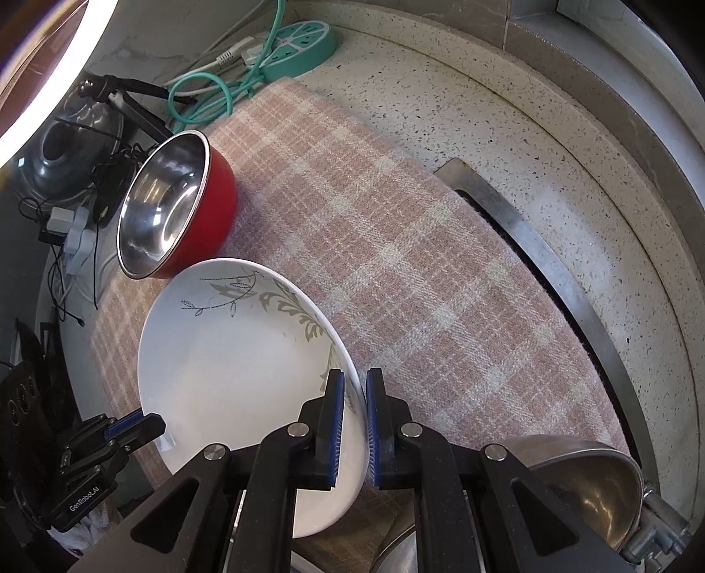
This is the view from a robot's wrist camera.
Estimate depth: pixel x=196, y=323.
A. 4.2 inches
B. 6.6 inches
B
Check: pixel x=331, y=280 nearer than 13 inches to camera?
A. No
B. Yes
B
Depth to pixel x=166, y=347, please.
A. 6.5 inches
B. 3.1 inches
A
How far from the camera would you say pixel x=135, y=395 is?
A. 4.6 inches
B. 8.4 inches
B
